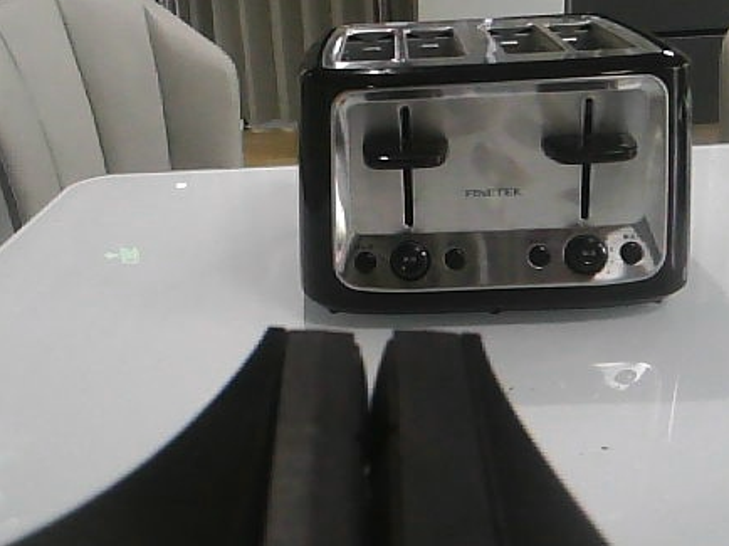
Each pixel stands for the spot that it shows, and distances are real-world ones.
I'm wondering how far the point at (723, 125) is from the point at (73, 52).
Roughly 125cm.
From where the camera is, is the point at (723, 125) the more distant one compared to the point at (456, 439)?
Yep.
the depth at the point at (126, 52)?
Roughly 154cm.
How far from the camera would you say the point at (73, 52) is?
Roughly 147cm.
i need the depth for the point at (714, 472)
Roughly 41cm.
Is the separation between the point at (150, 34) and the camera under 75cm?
Nope.
